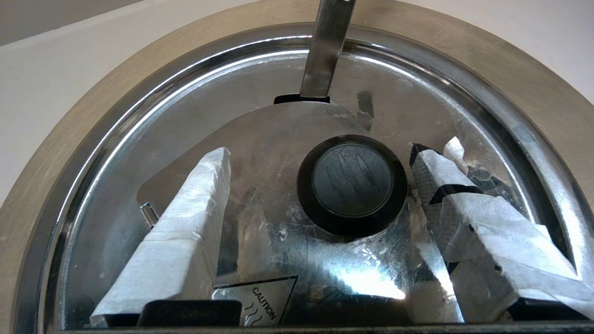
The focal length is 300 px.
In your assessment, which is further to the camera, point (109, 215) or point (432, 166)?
point (109, 215)

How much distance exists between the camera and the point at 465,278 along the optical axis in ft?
0.20

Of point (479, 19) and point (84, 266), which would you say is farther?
point (479, 19)

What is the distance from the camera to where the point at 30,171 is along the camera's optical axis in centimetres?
15.8

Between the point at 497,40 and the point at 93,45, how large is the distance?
9.51 inches

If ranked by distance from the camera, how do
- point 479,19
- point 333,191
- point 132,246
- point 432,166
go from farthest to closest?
1. point 479,19
2. point 132,246
3. point 333,191
4. point 432,166

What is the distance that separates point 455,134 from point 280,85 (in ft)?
0.30

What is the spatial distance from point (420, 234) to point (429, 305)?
2.3 centimetres

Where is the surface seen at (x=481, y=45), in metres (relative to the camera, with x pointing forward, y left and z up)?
(0.156, -0.096, 0.065)

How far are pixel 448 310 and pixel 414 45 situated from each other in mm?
133

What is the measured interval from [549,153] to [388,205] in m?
0.08

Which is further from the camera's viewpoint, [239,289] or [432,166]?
[239,289]

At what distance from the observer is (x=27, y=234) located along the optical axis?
5.66 inches

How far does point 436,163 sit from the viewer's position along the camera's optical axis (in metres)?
0.08

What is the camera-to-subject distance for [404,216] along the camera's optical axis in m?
0.11

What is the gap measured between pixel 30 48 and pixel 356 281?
25.0 centimetres

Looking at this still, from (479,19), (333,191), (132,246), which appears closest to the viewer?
(333,191)

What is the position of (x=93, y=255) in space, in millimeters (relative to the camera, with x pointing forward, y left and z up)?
(141, 98, -42)

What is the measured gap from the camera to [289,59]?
0.17 m

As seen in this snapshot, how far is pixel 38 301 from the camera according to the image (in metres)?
0.13

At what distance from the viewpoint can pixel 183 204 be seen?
0.220 ft

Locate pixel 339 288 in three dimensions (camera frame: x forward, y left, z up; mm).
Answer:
(88, -12, -36)

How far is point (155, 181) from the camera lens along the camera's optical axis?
150mm
